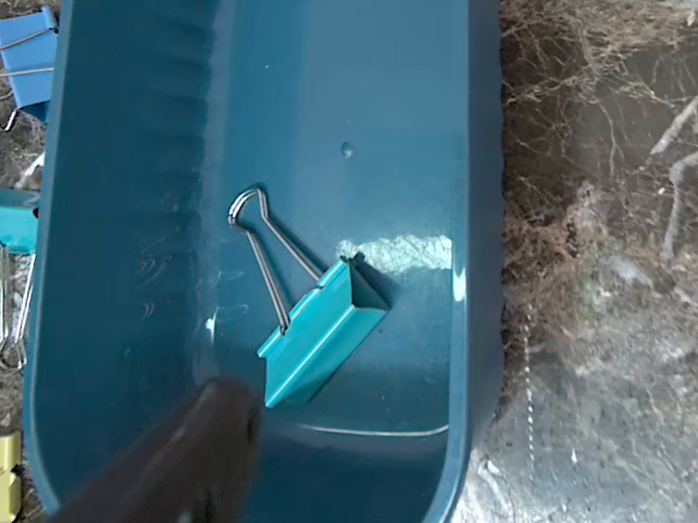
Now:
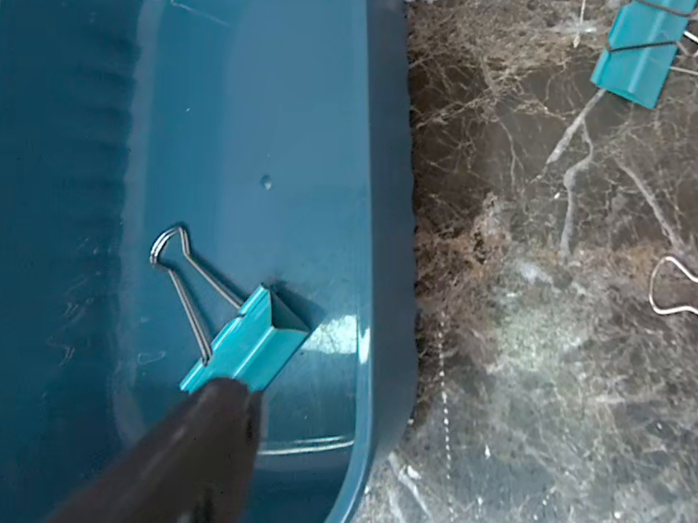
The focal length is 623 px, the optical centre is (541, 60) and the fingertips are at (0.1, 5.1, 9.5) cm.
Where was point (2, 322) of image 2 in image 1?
[84, 274]
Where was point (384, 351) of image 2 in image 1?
[477, 345]
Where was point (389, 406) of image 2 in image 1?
[480, 402]
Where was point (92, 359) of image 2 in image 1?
[172, 317]
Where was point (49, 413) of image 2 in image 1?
[130, 368]
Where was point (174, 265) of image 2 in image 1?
[252, 227]
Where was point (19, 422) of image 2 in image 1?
[102, 375]
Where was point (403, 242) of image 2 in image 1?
[492, 227]
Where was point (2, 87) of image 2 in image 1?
[84, 34]
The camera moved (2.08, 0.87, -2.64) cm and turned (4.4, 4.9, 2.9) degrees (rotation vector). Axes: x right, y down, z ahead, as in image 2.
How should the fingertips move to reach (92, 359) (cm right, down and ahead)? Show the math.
Match in image 1: (172, 317)
Lens distortion: small
Without the rotation = (172, 317) rotated by (-4.4, -4.9, -2.9) degrees = (96, 414)
Disparity in y = 414 - 359 = 55 px
Pixels from centre = 414 - 60 = 354 px
Depth = (focal length * move down - pixels from centre * move ahead) / disparity = (623 * 0.87 - 354 * (-2.64)) / 55 = (542.01 - (-934.56)) / 55 = 1476.57 / 55 = 26.8 cm
Right of the camera ≈ -19.4 cm
Down from the camera ≈ 12.1 cm
From the fingertips = (right, down, depth) - fingertips = (-19.4, 12.1, 26.8) - (0.1, 5.1, 9.5) = (-19.5, 7.0, 17.3) cm
Between the fingers? no
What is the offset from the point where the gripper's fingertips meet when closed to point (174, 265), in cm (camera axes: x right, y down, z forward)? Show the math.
Match in image 1: (252, 227)
Lens distortion: small, but non-square pixels can throw off triangulation
Estimated depth ≈ 27.5 cm
Right of the camera ≈ -16.3 cm
Down from the camera ≈ 8.5 cm
From the fingertips = (right, down, depth) - fingertips = (-16.3, 8.5, 27.5) - (0.1, 5.1, 9.5) = (-16.4, 3.4, 18.0) cm
Between the fingers? no
